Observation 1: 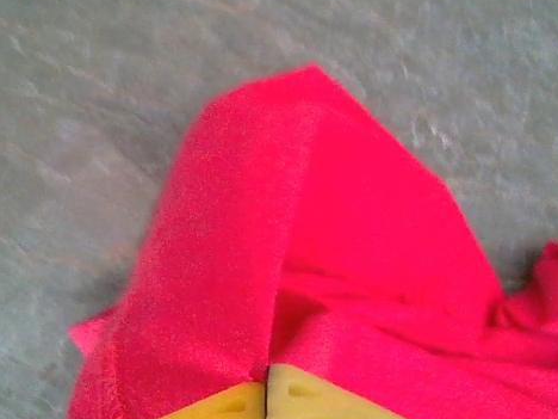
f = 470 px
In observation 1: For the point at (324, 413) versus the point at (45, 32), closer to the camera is the point at (324, 413).
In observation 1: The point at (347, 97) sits 31.5 centimetres from the camera.
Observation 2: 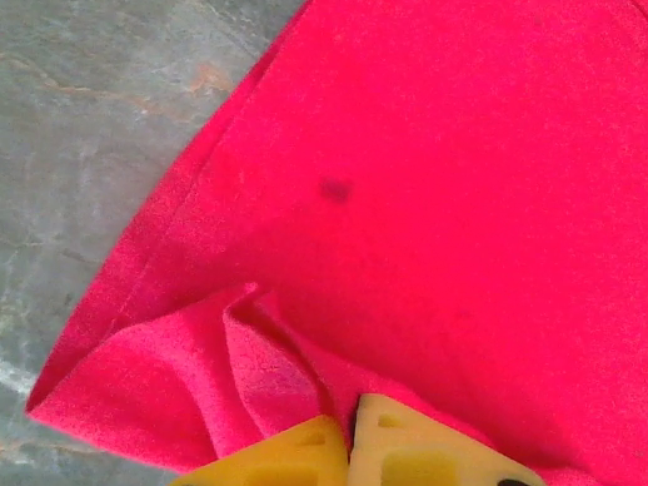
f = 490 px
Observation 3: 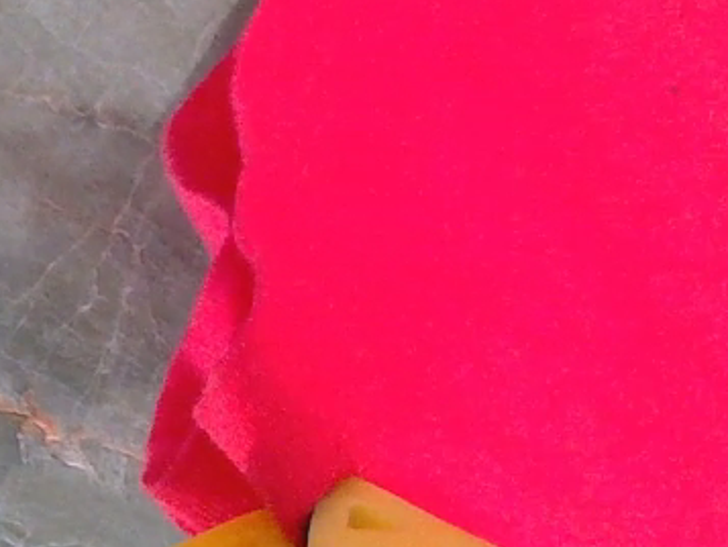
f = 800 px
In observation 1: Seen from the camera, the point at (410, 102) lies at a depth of 35.2 centimetres.
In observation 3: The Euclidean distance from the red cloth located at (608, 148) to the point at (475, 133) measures 4.0 centimetres.
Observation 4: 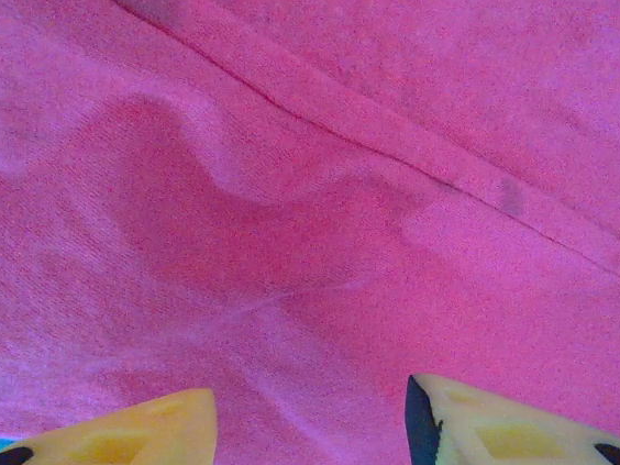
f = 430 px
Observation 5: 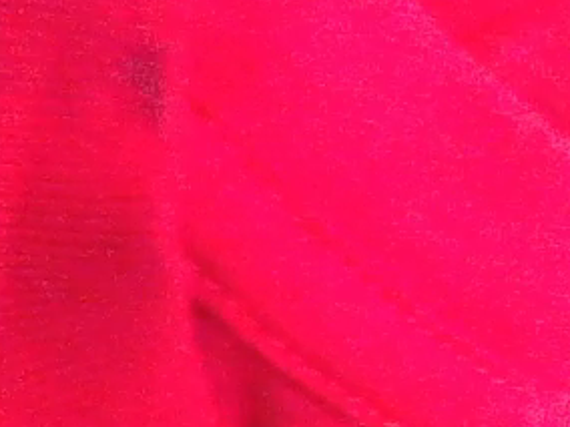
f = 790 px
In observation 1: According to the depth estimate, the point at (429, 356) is 27.2 centimetres from the camera.
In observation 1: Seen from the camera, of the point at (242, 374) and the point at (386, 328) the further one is the point at (386, 328).
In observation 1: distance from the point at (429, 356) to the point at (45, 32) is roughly 29.4 centimetres
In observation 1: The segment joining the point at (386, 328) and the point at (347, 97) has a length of 15.1 centimetres.
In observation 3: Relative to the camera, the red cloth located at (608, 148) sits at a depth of 22.6 centimetres.
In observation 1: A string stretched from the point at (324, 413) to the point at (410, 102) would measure 31.4 centimetres.
